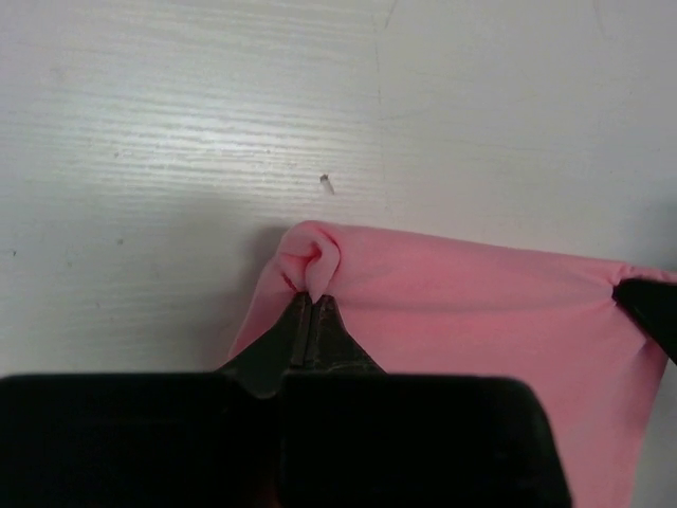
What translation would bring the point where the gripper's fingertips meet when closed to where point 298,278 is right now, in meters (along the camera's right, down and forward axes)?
(-0.007, -0.009, 0.013)

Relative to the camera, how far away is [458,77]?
0.644 ft

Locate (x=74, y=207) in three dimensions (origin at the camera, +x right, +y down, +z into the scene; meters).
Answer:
(-0.099, -0.019, 0.159)

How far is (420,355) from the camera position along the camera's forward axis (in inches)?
7.76

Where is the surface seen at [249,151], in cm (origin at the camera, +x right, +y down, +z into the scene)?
(-3.4, -4.5, 17.4)

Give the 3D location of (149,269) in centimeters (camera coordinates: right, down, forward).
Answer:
(-7.4, 0.5, 16.9)

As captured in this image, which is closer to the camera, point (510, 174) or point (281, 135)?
point (281, 135)

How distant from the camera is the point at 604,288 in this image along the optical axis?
0.21m

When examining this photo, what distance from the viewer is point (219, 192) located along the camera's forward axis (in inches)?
6.82

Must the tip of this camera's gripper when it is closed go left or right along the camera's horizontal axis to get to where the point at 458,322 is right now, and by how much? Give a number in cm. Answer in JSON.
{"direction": "right", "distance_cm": 6.6}

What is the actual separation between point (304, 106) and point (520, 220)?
0.413ft

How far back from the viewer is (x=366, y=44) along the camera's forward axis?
0.18 m

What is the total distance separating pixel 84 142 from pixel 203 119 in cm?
4.6

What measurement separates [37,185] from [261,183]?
8.4 centimetres

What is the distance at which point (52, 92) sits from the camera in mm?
152

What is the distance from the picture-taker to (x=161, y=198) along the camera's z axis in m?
0.17

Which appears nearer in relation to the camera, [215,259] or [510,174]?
[215,259]

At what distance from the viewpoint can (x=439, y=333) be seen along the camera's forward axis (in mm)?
197

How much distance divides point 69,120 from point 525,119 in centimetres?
20.5

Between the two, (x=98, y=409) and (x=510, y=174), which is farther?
(x=510, y=174)

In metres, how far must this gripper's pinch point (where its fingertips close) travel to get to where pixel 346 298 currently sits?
0.03

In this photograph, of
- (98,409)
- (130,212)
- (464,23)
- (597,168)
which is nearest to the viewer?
(98,409)

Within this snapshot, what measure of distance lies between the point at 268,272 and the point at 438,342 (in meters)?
0.09

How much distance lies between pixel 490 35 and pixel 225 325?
0.18 meters

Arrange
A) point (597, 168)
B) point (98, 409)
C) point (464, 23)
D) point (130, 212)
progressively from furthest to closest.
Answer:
point (597, 168) > point (464, 23) > point (130, 212) > point (98, 409)

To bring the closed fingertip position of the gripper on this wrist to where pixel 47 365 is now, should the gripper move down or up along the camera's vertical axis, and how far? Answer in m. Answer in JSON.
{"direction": "down", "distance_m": 0.026}

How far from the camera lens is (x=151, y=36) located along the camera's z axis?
0.521ft
